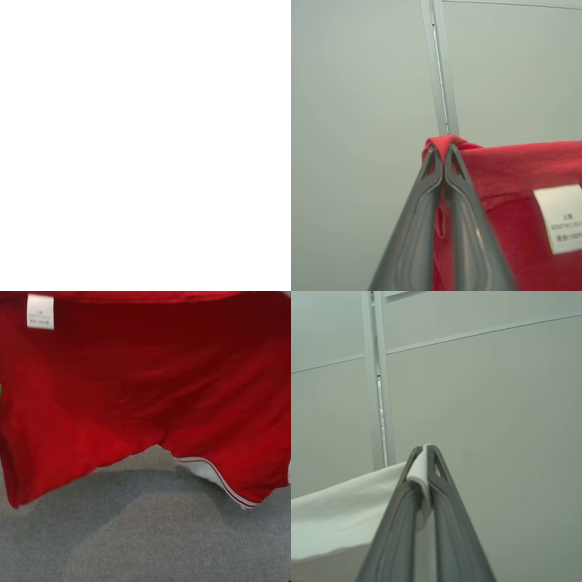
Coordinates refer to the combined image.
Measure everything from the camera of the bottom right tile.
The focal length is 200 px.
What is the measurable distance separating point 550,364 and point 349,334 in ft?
2.39

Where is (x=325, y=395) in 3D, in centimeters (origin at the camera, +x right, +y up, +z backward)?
(-43.9, 16.4, -75.4)

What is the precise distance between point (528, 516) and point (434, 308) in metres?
0.77

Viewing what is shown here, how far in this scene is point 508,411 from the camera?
2.152 feet

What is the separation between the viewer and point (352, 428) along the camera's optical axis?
0.73 meters

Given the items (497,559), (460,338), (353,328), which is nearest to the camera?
(497,559)

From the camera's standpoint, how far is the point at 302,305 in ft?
2.60

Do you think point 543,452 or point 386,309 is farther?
point 386,309

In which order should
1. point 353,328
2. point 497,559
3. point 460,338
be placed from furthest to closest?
point 353,328, point 460,338, point 497,559

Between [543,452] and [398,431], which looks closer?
[543,452]

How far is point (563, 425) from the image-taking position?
63.0cm

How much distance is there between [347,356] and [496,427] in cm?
61.7

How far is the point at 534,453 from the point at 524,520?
8.18 inches

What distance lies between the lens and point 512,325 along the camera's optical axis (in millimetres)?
670

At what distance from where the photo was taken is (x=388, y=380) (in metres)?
0.73

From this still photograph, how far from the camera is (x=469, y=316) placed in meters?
0.69

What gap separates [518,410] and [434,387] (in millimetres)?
281

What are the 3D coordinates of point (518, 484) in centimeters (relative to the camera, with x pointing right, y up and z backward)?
(25.2, -14.9, -63.7)

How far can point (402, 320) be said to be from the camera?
2.390 feet

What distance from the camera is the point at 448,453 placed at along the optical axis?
67.4 cm

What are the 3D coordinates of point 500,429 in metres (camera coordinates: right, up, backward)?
(0.204, 0.021, -0.656)

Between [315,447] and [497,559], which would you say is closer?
[497,559]

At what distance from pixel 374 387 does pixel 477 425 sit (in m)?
0.40
